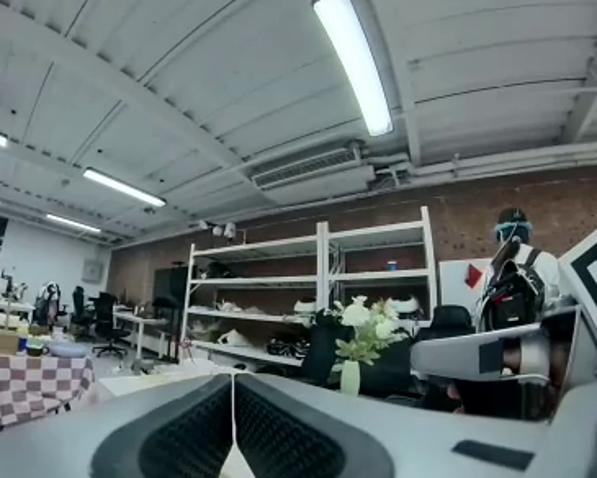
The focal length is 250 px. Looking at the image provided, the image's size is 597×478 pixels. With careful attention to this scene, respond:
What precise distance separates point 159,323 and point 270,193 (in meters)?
2.891

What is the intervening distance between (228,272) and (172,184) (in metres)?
1.642

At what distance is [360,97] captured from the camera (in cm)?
166.1

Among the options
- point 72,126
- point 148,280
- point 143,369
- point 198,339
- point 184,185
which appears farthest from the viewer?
point 148,280

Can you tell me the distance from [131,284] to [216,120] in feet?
15.048

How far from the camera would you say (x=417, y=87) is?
6.486 ft

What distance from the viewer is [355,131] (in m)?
2.553

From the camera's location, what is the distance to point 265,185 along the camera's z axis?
300.2cm

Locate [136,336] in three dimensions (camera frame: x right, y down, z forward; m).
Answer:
(-3.211, 2.014, 4.049)

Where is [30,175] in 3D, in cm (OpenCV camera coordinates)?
(-424.0, -116.4, 246.1)

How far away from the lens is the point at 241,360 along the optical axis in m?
2.952

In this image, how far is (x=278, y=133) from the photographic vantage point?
256.4 centimetres

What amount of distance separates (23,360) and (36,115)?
264.7 centimetres

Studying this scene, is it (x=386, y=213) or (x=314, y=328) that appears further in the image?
(x=386, y=213)

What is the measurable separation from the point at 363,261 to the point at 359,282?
409mm

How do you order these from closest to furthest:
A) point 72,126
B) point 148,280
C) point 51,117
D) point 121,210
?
point 51,117
point 72,126
point 121,210
point 148,280

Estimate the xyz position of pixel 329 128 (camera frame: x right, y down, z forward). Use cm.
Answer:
(35.3, -113.9, 252.9)

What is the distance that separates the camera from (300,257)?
3.327 m

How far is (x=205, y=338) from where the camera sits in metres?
2.907

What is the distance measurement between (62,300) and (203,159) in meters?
4.758

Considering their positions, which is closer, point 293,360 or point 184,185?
point 293,360

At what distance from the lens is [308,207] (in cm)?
341.1

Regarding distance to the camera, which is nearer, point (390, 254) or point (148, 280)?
point (390, 254)
